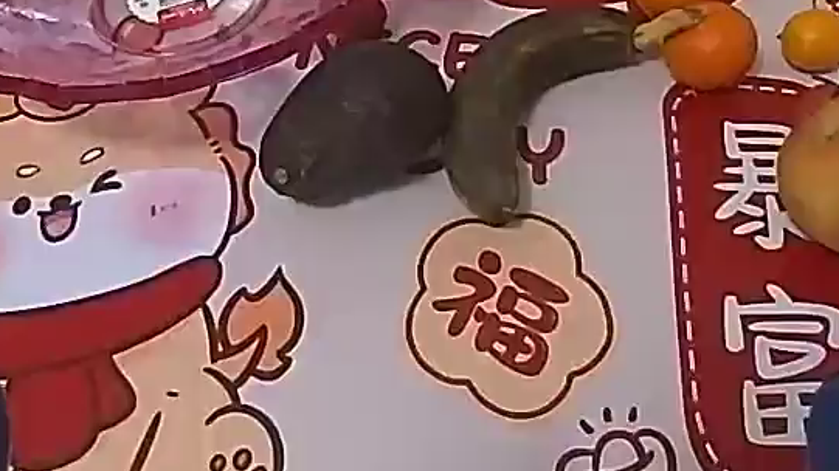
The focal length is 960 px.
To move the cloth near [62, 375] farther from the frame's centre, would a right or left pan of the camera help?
right
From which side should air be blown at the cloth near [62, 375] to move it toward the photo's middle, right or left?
left
